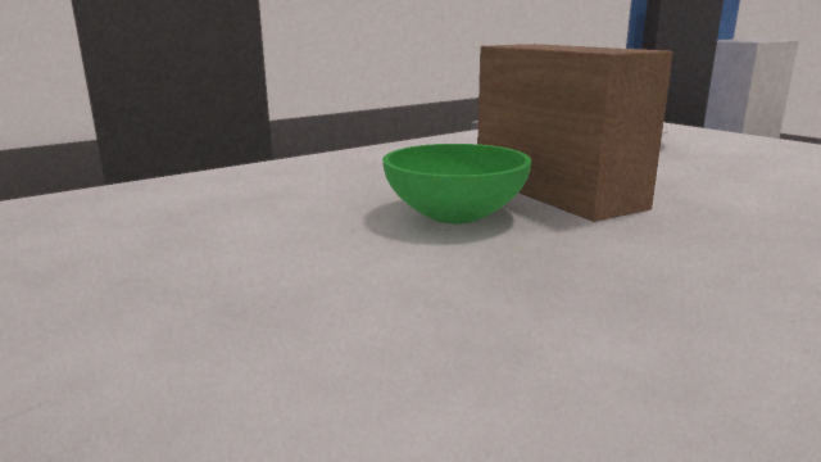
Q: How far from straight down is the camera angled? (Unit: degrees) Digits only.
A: 70
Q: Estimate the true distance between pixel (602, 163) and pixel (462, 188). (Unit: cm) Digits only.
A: 8.9
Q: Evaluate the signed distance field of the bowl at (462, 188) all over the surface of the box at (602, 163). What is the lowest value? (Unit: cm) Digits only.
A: 2.0
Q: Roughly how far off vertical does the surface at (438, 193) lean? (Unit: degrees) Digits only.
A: 20
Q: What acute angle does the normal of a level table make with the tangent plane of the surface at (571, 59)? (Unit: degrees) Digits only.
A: 1
